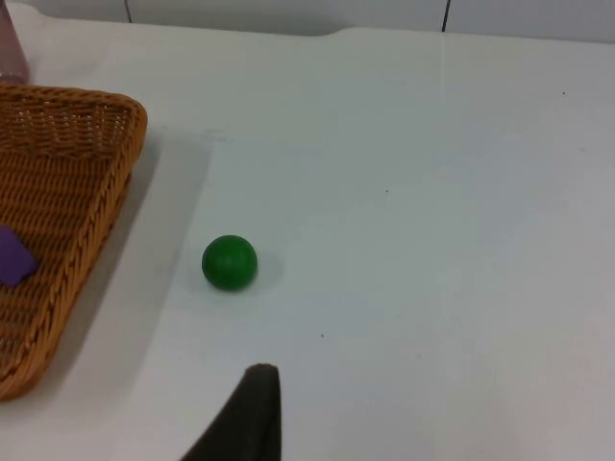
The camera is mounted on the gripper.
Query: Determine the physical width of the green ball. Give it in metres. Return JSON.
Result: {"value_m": 0.045}
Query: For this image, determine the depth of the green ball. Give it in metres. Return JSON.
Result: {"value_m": 0.455}
